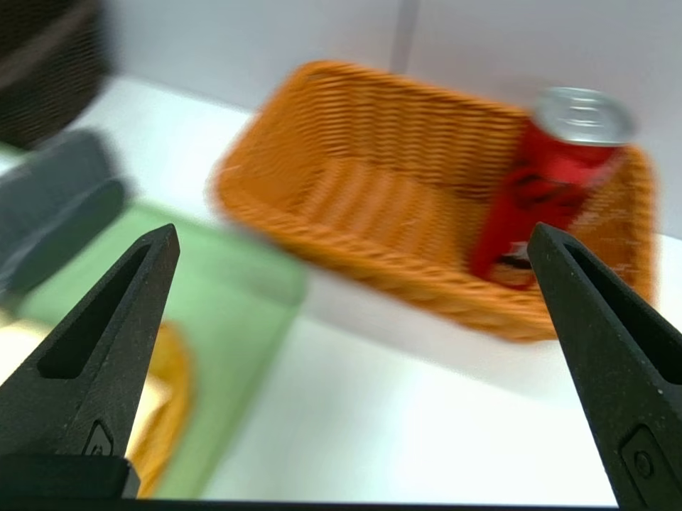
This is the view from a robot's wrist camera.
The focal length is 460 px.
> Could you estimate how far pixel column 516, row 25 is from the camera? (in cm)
34.6
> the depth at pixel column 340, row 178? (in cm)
43.9
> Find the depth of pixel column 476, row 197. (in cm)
43.7
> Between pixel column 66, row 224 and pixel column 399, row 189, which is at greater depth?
pixel column 399, row 189
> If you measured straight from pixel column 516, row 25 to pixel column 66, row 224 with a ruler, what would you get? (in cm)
36.9
